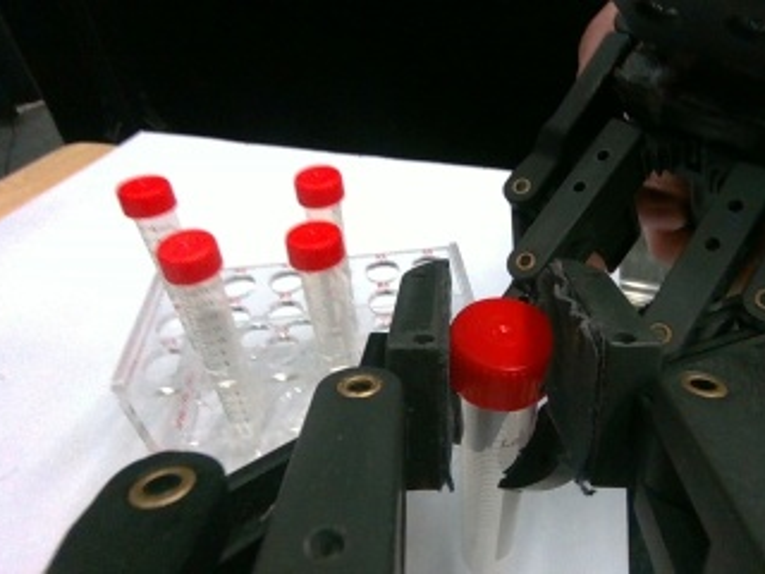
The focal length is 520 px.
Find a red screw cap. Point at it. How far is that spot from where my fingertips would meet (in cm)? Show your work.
Where the fingertips would meet: at (496, 322), depth ≈ 11.4 cm
Red screw cap: at (147, 197), depth ≈ 21.6 cm
Forward = object depth − fingertip depth = 21.6 − 11.4 = 10.2 cm
Right of the fingertips ≈ -13.7 cm
Down from the fingertips ≈ -4.5 cm
Total distance = √(forward² + right² + down²) = √(10.2² + (-13.7)² + (-4.5)²) = 17.7 cm
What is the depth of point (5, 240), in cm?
40.8
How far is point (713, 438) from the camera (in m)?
0.055
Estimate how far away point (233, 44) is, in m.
1.085
